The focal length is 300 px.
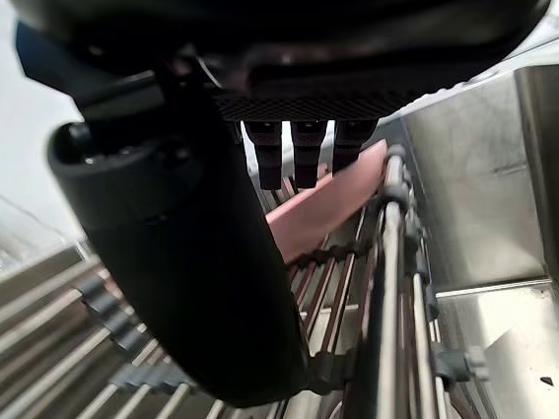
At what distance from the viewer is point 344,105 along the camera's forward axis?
67 mm

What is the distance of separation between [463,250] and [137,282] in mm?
305

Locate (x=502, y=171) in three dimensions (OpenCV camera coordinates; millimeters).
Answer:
(187, -32, 241)

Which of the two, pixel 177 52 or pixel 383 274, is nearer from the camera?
pixel 177 52

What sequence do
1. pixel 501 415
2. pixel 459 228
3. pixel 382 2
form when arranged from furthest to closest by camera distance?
pixel 459 228, pixel 501 415, pixel 382 2

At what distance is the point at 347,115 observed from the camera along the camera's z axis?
0.074m

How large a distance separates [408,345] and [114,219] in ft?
0.200

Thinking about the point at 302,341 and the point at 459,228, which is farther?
the point at 459,228

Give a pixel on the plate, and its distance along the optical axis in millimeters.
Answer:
[335, 201], 139 millimeters

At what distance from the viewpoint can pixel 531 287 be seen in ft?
0.893

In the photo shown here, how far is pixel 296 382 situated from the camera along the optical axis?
0.069 m

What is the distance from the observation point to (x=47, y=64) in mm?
48

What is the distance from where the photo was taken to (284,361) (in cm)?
6.6

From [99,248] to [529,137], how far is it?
0.294 metres

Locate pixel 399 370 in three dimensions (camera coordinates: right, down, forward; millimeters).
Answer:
(22, 30, 54)

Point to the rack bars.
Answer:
(392, 267)

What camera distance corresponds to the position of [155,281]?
5.3 cm

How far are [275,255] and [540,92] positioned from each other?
25.6 cm

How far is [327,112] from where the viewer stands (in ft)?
0.234
